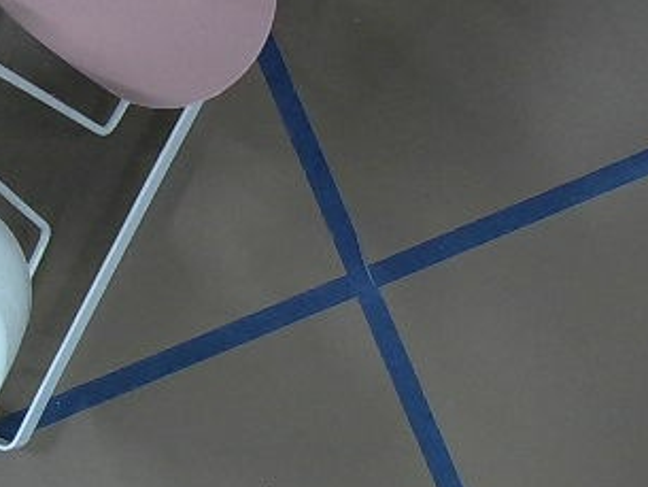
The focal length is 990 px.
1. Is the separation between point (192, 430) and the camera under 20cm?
no
